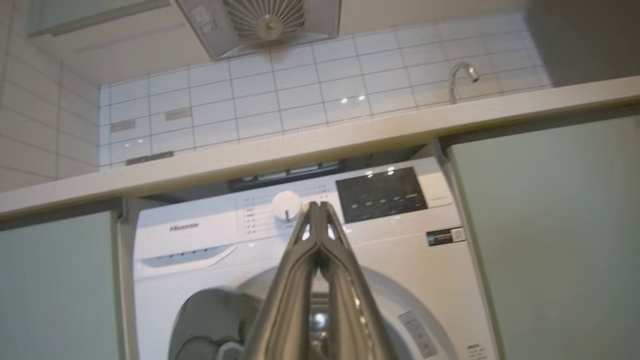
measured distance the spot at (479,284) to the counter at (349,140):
0.316 meters
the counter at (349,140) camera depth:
0.388 meters
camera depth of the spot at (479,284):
0.392 meters
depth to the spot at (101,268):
0.399 meters
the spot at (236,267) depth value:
0.382 meters
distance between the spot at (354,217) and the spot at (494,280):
0.249 meters
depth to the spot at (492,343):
0.374 meters
